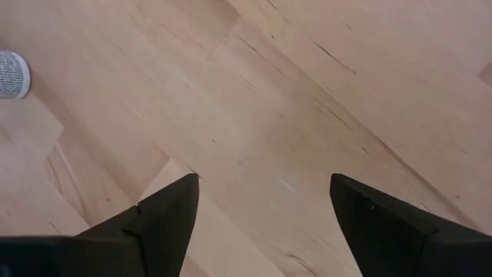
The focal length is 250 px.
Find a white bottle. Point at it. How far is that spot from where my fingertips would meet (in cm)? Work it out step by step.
Where the fingertips would meet: pixel (269, 183), depth ≈ 10.9 cm
White bottle: pixel (14, 68), depth ≈ 17.8 cm
Ahead = object depth − fingertip depth = 17.8 − 10.9 = 6.9 cm
Right of the fingertips ≈ -17.6 cm
Down from the fingertips ≈ -7.0 cm
Distance = √(ahead² + right² + down²) = √(6.9² + (-17.6)² + (-7.0)²) = 20.2 cm
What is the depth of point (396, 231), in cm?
6.7
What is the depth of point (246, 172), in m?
0.147
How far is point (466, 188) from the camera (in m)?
0.116
